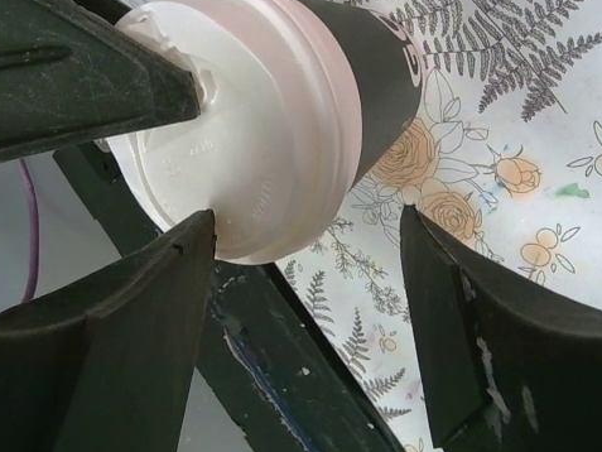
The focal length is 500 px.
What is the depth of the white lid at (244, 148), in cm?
14.6
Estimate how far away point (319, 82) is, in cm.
13.5
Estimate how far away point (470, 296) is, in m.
0.09
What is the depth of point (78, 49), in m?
0.13
